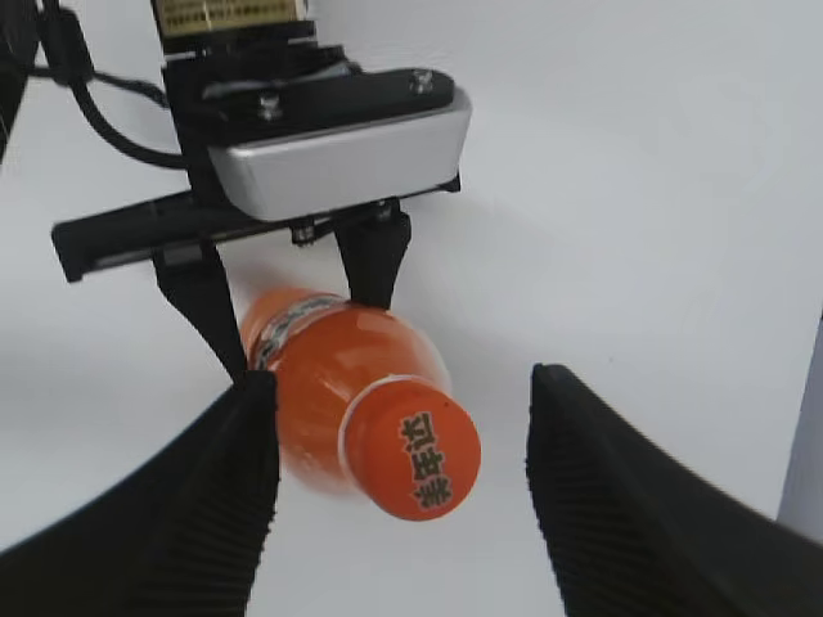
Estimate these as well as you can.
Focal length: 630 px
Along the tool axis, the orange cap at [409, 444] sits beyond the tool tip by 18 millimeters.
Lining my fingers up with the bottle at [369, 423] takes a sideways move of 9 millimeters to the left.
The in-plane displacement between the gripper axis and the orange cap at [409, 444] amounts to 0 millimeters to the right and 21 millimeters down.
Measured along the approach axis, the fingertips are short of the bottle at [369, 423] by 21 millimeters.
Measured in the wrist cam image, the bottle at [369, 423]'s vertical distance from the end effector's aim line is 17 millimeters down.
